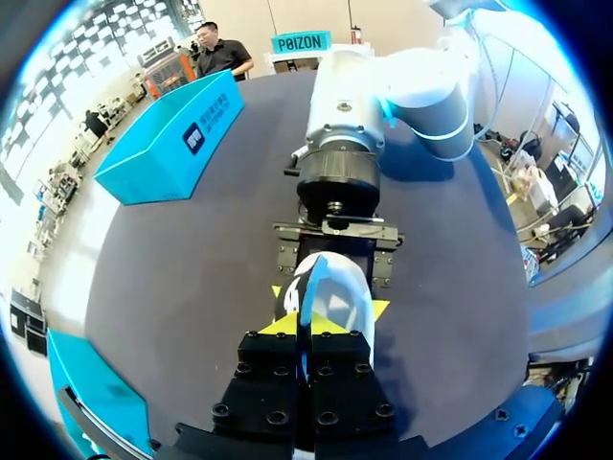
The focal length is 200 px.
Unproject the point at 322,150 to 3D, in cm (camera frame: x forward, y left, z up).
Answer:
(14.4, -1.3, 6.3)

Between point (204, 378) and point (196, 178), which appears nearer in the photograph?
point (204, 378)

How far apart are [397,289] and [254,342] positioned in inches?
8.01

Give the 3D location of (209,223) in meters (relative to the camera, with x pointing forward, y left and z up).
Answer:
(0.315, 0.161, 0.019)

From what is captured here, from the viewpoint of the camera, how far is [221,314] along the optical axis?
0.243 meters

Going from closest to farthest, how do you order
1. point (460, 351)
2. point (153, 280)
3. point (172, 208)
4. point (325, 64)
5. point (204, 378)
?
point (460, 351) → point (204, 378) → point (325, 64) → point (153, 280) → point (172, 208)

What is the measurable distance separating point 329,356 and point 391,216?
244mm

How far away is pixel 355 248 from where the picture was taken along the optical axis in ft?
0.679

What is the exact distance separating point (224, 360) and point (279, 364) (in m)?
0.204

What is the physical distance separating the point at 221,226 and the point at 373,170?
25.2 cm

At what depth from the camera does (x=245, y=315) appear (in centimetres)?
23.9

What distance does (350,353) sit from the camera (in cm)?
7.3

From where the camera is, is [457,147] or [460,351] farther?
[457,147]

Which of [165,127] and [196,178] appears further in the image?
[196,178]

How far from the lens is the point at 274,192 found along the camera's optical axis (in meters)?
0.324

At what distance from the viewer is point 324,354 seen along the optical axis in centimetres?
7.4

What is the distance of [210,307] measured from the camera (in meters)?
0.249

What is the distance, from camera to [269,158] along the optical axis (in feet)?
1.199

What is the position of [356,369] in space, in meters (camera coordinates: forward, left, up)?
(0.065, -0.020, -0.052)

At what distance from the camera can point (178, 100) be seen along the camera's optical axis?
0.458 metres

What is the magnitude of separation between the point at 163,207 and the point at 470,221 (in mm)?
588

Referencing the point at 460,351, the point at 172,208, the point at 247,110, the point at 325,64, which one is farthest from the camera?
the point at 247,110

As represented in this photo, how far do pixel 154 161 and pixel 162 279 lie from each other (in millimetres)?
200
